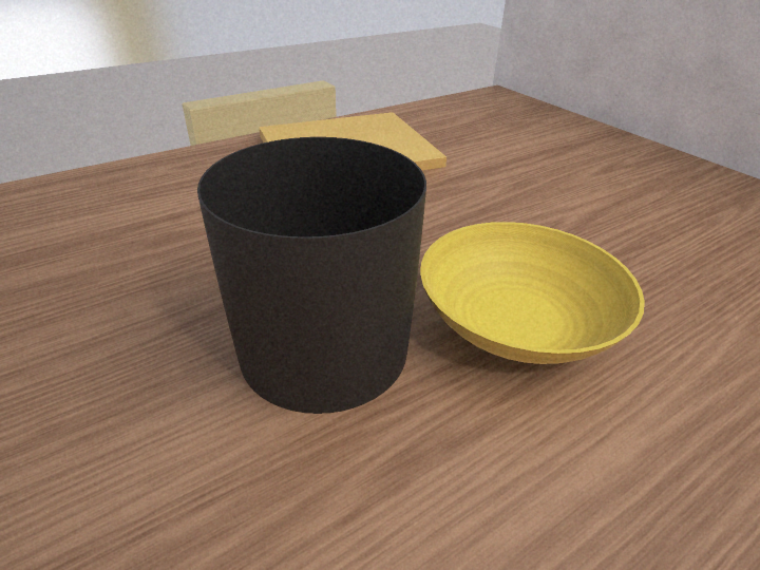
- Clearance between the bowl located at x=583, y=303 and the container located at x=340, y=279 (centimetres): 1.1 cm
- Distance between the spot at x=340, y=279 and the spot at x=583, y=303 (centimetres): 23.6 cm
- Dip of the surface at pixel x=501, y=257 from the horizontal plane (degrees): 46 deg
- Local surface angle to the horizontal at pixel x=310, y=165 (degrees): 89 deg
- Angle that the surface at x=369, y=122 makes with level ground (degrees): 0 deg
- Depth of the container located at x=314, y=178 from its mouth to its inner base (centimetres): 13.3 cm
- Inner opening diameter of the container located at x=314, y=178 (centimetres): 12.9 cm
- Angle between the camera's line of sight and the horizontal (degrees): 37 deg
